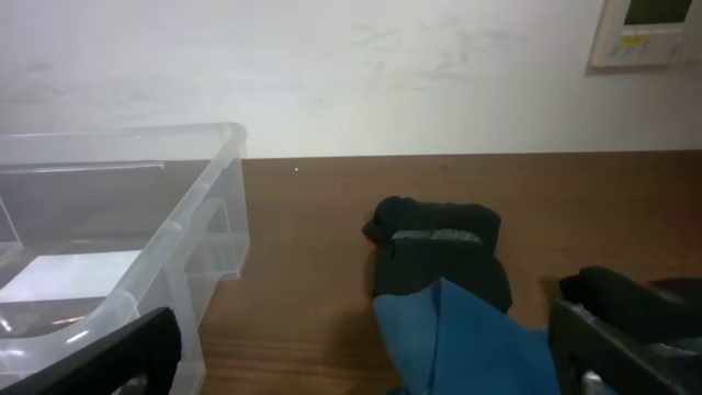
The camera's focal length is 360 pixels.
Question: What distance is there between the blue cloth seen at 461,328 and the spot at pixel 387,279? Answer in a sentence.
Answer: The vector from the blue cloth seen at 461,328 to the spot at pixel 387,279 has a length of 0.108 m.

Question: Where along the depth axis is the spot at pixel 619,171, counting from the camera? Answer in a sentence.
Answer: The spot at pixel 619,171 lies at roughly 0.541 m from the camera.

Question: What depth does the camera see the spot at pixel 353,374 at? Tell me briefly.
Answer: The spot at pixel 353,374 sits 0.269 m from the camera.

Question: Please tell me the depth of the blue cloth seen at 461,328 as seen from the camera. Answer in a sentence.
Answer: Looking through the camera, the blue cloth seen at 461,328 is about 0.210 m away.

